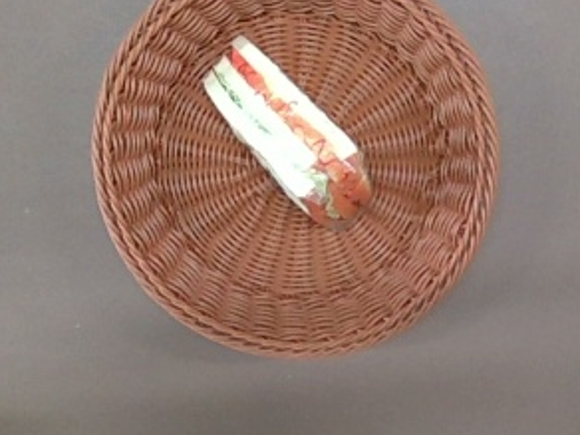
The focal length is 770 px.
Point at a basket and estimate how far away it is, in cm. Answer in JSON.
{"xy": [209, 235], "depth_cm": 60.7}
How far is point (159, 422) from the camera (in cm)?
64.8
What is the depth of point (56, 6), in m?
0.573
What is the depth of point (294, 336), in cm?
59.2
